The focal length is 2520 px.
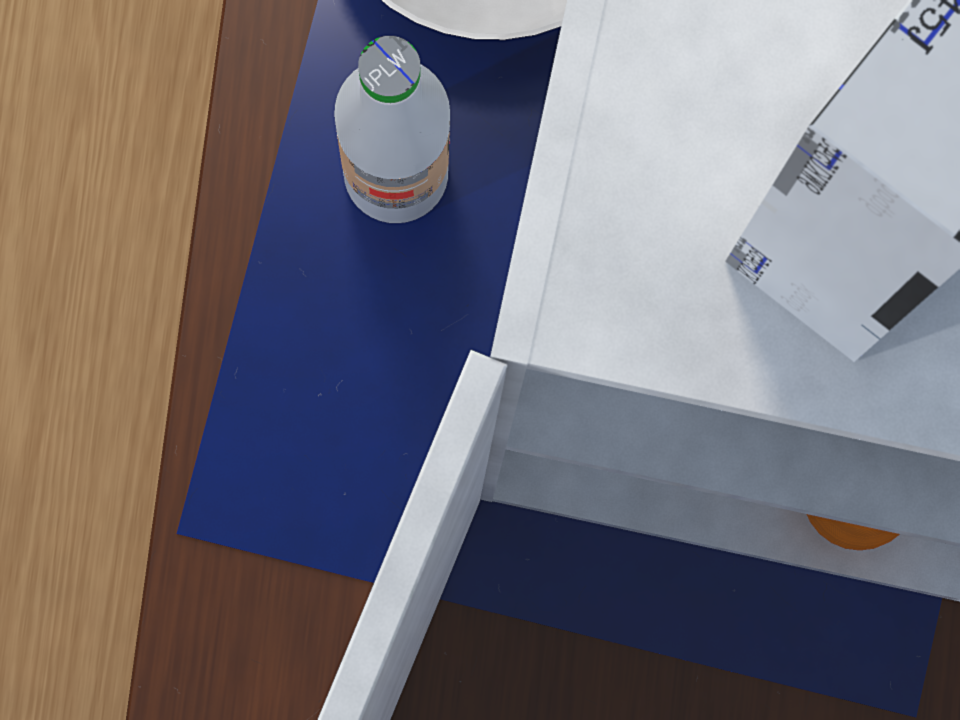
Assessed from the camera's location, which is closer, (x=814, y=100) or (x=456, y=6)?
(x=814, y=100)

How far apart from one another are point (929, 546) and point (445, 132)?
1.188 feet

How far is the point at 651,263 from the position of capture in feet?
2.950

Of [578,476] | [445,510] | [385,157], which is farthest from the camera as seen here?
[578,476]

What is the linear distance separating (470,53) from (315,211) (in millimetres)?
129

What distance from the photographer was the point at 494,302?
1.434 metres

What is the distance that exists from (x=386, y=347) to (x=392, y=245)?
0.059 m

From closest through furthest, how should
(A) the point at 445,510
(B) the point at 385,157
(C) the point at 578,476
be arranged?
1. (A) the point at 445,510
2. (B) the point at 385,157
3. (C) the point at 578,476

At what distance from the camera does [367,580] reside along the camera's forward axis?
1.410 meters

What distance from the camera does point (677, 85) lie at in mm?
909

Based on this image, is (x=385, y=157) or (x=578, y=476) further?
(x=578, y=476)

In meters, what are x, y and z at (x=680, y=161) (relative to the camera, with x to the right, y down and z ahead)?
(0.072, -0.071, 0.905)

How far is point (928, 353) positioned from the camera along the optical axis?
89.6 cm

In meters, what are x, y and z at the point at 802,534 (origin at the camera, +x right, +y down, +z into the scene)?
(0.180, 0.097, 1.405)

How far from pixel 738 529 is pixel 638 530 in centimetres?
5.6

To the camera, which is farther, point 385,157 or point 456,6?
point 456,6

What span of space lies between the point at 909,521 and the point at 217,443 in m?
0.439

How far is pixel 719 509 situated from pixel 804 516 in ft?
0.156

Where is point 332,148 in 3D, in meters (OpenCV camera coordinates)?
(-0.085, -0.121, 1.446)

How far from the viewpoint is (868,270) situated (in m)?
0.782

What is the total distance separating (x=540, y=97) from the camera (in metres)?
1.453

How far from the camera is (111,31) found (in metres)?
2.141

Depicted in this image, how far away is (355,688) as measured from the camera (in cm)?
87.5
